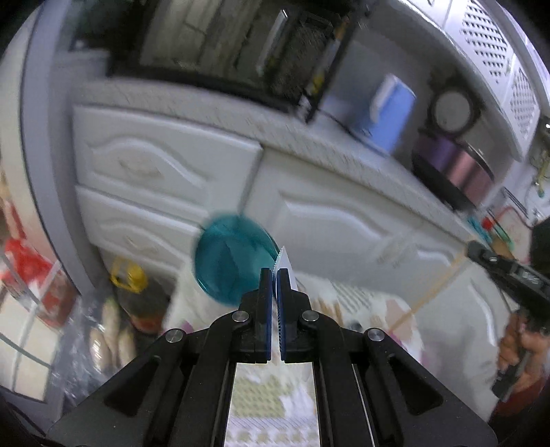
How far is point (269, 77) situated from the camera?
13.77 inches

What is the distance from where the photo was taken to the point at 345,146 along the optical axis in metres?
0.383

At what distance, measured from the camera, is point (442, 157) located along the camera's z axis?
0.498 metres

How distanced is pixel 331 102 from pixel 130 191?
71.6cm

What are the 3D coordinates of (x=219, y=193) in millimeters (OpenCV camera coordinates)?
(-101, -62, 399)

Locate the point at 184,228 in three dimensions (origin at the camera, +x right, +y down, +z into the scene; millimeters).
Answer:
(-193, 8, 443)

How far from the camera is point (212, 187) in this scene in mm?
393

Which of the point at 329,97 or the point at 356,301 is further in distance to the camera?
the point at 329,97

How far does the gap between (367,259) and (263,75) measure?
520mm

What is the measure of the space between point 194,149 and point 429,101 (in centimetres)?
91.6

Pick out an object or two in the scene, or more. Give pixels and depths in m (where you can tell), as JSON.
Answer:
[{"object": "purple cooker", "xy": [453, 165]}, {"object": "yellow-capped bottle", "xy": [129, 278], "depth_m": 0.447}, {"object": "chopstick", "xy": [433, 292]}, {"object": "teal round cup", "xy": [233, 263], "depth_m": 0.278}, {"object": "white serrated plastic knife", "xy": [285, 264]}]

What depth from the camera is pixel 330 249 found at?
0.517 meters

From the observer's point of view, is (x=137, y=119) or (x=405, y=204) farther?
(x=405, y=204)

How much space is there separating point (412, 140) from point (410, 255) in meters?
0.526

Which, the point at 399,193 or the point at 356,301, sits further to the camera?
the point at 356,301

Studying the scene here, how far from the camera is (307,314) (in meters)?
0.080

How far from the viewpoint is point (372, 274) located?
1.899 ft

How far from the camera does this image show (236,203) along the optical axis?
0.419m
